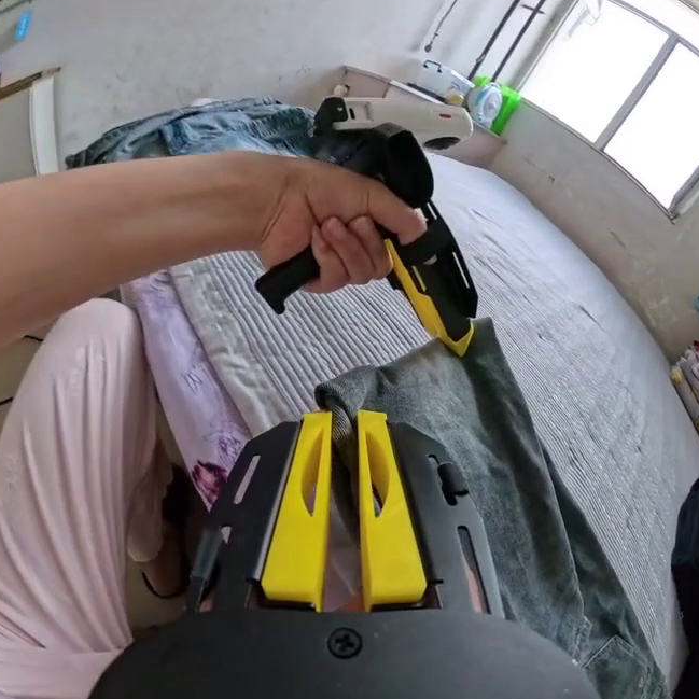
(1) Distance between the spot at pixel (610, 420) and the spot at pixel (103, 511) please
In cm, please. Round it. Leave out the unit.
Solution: 88
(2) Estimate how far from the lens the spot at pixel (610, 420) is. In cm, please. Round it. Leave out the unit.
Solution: 51
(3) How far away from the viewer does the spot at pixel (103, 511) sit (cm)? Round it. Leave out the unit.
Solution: 22
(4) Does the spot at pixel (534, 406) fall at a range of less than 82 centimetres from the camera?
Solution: yes
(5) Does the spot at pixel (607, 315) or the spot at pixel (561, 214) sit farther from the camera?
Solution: spot at pixel (561, 214)
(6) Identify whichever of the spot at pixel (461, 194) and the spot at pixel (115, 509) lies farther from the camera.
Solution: spot at pixel (461, 194)
